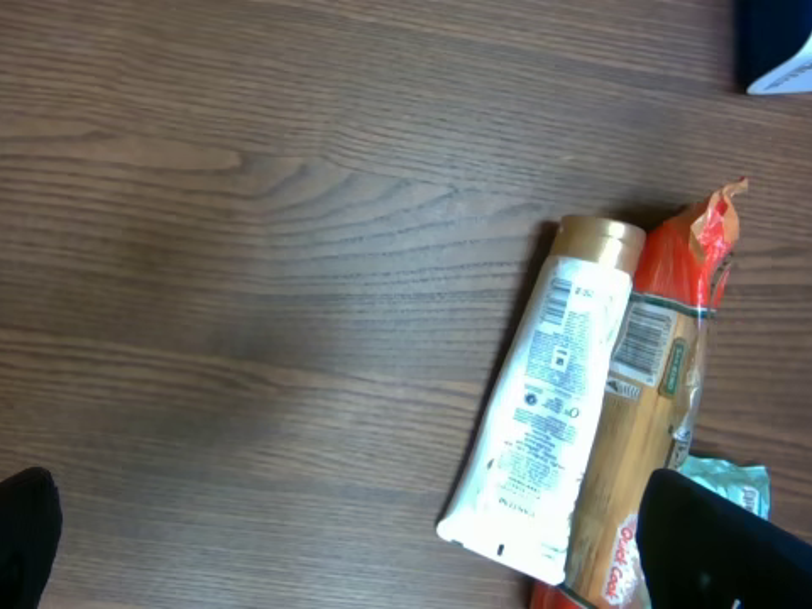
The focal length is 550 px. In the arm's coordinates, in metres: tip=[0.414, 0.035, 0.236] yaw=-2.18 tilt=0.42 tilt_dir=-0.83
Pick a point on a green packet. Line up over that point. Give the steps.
Green packet: at (738, 482)
Where the gripper would land: (301, 343)
Gap right in the image ≈ 0.287 m
Gap up in the image ≈ -0.092 m
Image right, in the arm's axes = (cos(yaw), sin(yaw)) = (cos(-2.18), sin(-2.18)) = (-0.572, -0.820)
Image up, in the arm's axes = (-sin(yaw), cos(yaw)) = (0.820, -0.572)
Move = gap right × image right + gap up × image up = 0.287 × (-0.572, -0.820) + (-0.092) × (0.820, -0.572) = (-0.240, -0.183) m
Target = tip + move = (0.414, 0.035) + (-0.240, -0.183) = (0.174, -0.148) m
Length of the move = √((-0.240)² + (-0.183)²) = 0.302 m
Already lined up (within 0.02 m)? 0.302 ≥ 0.02, so no
